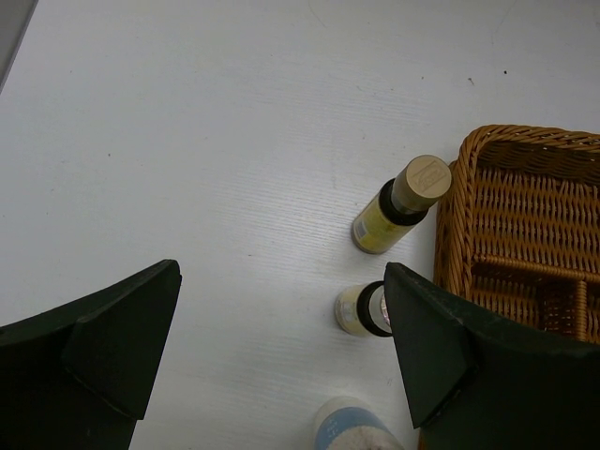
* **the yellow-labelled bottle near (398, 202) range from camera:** 238 mm
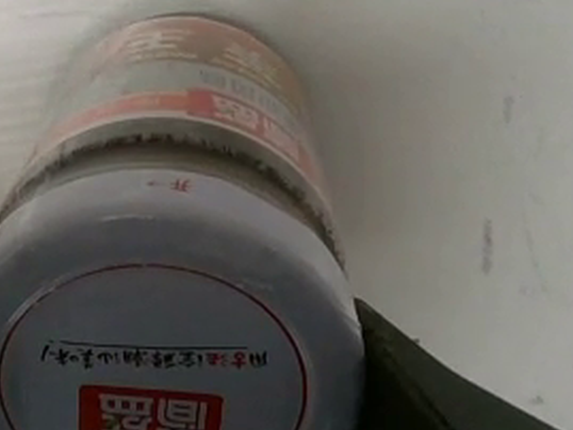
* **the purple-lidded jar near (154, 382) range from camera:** 117 mm
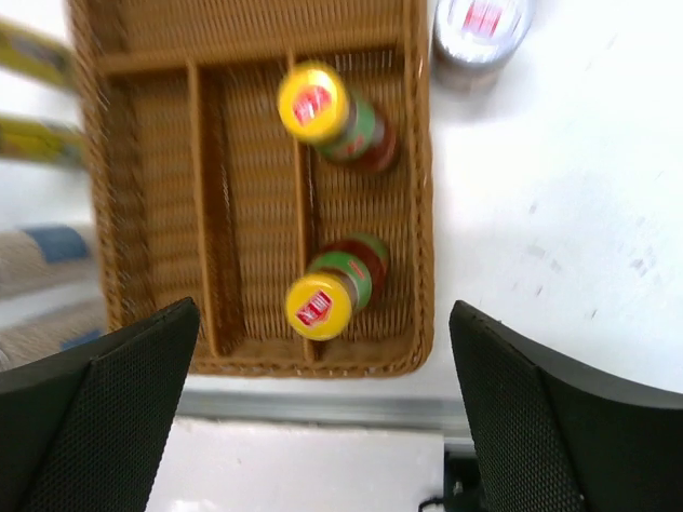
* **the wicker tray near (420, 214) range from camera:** 330 mm
